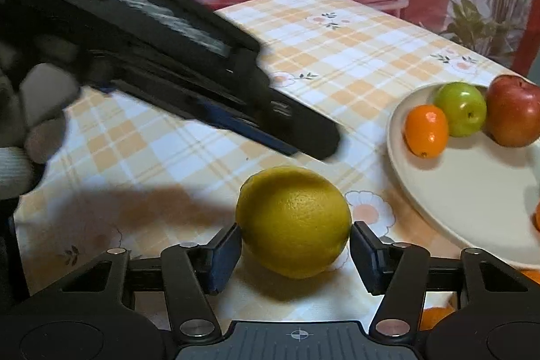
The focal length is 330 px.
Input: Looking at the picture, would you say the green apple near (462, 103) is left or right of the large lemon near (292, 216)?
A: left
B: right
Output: B: right
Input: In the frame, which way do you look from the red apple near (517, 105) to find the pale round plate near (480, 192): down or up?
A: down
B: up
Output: A: down
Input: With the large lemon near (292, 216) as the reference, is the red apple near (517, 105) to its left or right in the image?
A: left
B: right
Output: B: right
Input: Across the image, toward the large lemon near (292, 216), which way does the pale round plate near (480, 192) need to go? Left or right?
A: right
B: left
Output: B: left
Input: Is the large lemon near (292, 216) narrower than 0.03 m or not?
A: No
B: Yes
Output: A: No
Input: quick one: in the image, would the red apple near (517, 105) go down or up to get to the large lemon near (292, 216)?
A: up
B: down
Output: B: down
